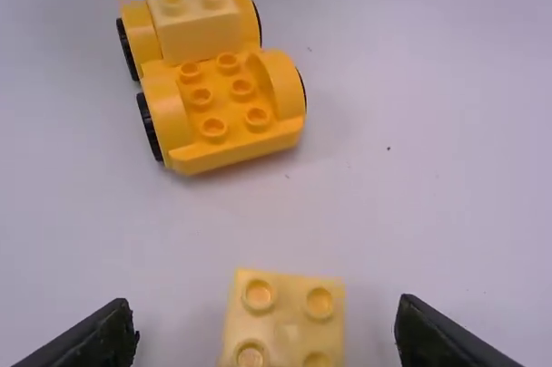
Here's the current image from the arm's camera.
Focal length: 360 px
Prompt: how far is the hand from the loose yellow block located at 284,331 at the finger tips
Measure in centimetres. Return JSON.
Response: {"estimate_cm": 0.7}

